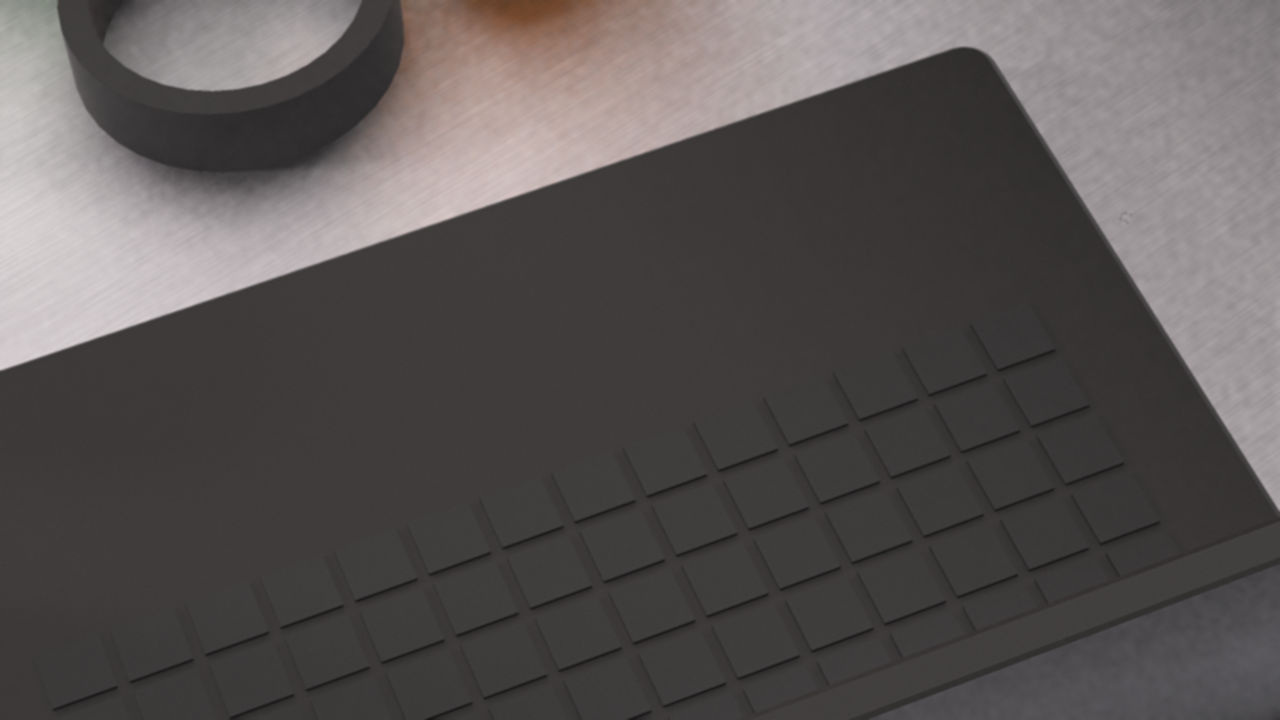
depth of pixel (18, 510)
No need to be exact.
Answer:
The depth at pixel (18, 510) is 0.86 meters.
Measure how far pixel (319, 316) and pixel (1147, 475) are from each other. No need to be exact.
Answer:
The direct distance between pixel (319, 316) and pixel (1147, 475) works out to 0.21 meters.
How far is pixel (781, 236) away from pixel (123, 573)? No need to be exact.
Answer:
The 3D distance between pixel (781, 236) and pixel (123, 573) comes to 0.19 meters.
